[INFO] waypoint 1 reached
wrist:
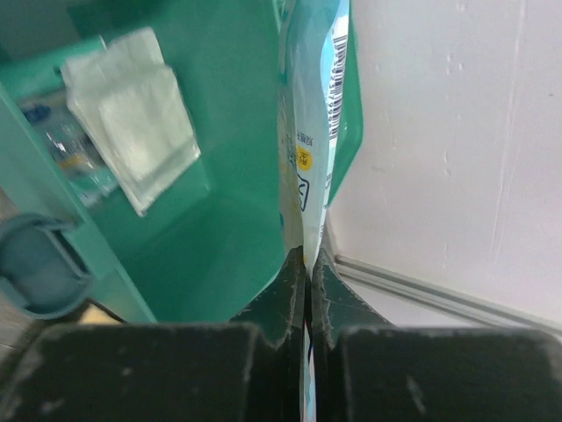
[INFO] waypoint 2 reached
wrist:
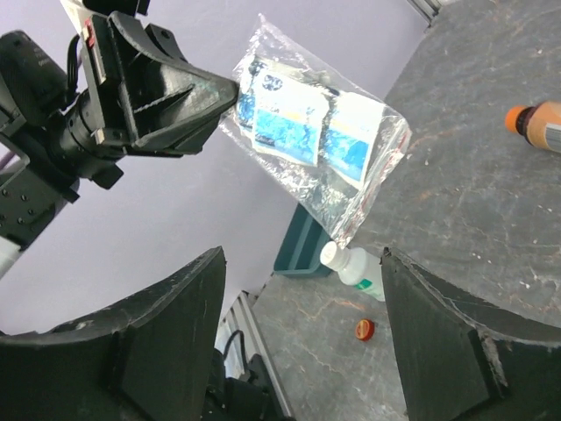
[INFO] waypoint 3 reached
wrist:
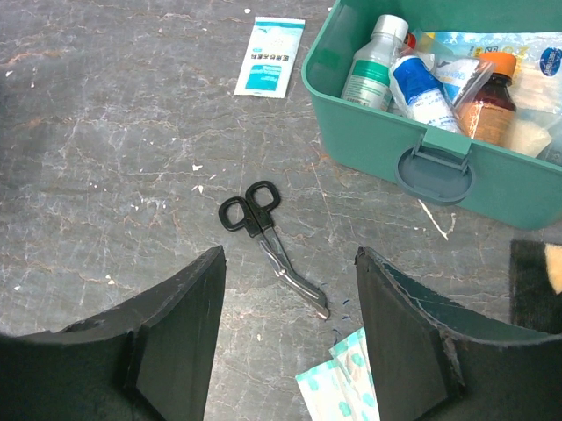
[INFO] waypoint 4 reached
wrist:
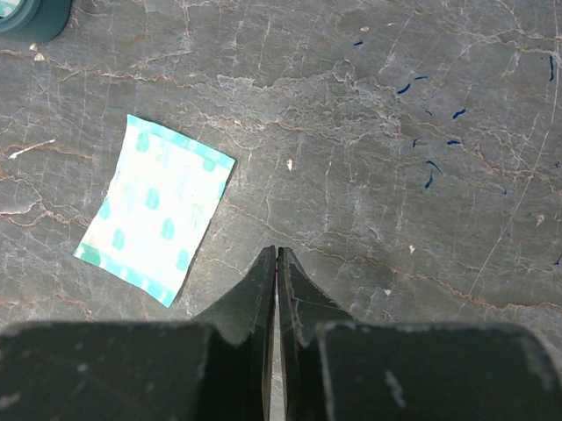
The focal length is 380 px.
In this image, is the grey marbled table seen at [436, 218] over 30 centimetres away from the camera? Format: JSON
{"answer": false}
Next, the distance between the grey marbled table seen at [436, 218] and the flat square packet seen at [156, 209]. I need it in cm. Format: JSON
{"answer_cm": 14.6}
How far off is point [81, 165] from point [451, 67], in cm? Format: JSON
{"answer_cm": 20.3}
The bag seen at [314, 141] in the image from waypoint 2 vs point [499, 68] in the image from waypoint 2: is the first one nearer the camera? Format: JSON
{"answer": true}
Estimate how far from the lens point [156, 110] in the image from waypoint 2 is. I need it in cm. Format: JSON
{"answer_cm": 26.6}
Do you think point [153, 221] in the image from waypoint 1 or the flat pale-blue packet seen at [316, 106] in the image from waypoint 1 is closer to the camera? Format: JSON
{"answer": "flat pale-blue packet seen at [316, 106] in the image from waypoint 1"}
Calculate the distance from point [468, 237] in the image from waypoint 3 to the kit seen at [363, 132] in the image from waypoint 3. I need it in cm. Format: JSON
{"answer_cm": 14.1}
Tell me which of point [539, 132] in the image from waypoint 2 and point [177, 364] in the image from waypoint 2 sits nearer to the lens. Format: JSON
{"answer": "point [177, 364] in the image from waypoint 2"}
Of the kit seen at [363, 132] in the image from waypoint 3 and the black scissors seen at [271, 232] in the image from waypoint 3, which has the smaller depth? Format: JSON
{"answer": "kit"}
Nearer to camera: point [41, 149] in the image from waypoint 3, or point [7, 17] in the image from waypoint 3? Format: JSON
{"answer": "point [41, 149] in the image from waypoint 3"}
